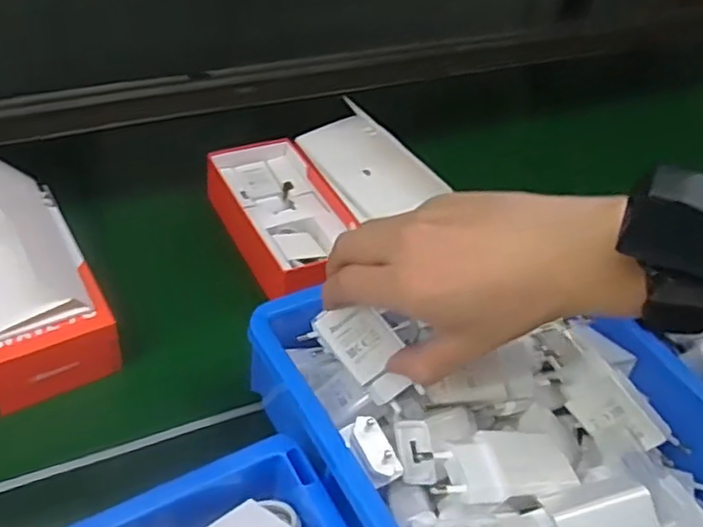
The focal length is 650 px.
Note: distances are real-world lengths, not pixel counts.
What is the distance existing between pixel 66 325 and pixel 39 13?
3.348 feet

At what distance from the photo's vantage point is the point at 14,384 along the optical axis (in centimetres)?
42.8

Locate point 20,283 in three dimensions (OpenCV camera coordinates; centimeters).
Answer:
(-24.2, 1.4, 44.8)

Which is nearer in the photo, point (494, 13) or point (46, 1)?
point (46, 1)

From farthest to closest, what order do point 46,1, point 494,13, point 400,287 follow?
1. point 494,13
2. point 46,1
3. point 400,287

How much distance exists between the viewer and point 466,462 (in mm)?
332

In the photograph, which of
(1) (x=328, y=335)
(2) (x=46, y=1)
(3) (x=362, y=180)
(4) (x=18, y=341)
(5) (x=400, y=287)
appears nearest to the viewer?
(5) (x=400, y=287)

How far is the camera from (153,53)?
134.2 centimetres

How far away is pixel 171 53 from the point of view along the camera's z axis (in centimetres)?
135.1

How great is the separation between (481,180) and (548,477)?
1778 mm

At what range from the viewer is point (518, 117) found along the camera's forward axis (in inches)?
74.60

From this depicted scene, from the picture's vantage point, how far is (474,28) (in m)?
1.800

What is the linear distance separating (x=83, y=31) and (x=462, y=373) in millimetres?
1189

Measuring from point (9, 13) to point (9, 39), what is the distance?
4.7 centimetres

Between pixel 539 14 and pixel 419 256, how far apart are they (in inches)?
63.01

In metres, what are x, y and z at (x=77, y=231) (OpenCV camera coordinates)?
(-0.327, -0.039, 0.739)

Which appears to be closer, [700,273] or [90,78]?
[700,273]

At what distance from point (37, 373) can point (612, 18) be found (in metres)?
1.674

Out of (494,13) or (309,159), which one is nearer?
(309,159)

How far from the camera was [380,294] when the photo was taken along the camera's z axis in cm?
33.2

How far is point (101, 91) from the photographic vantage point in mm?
824

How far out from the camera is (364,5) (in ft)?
4.730

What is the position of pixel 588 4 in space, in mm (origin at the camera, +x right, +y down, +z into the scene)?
(568, -630, 1676)
